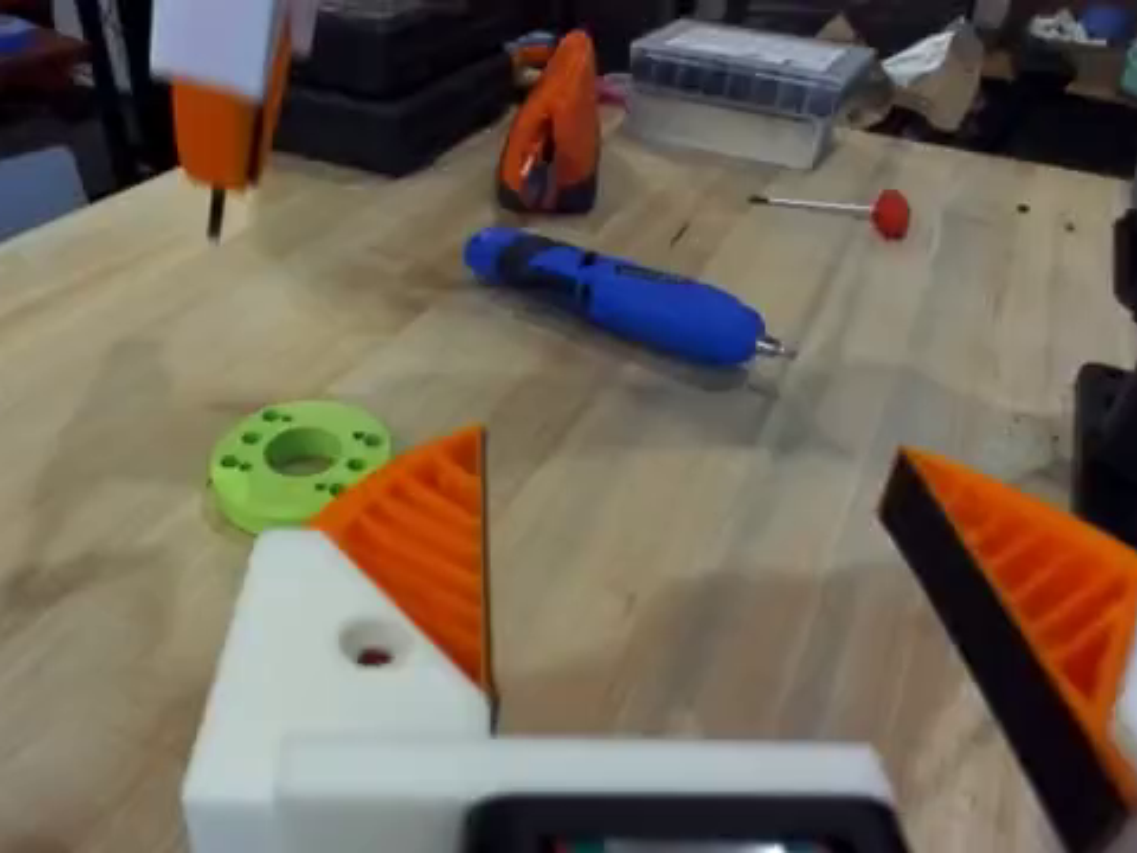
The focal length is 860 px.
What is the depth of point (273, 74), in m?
0.274
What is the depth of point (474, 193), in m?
0.728
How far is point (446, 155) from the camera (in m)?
0.795
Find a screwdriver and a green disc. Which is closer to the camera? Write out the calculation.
Screwdriver: at (887, 212), depth ≈ 67.7 cm
Green disc: at (309, 446), depth ≈ 44.1 cm
Comparison: 44.1 < 67.7
Closer: green disc
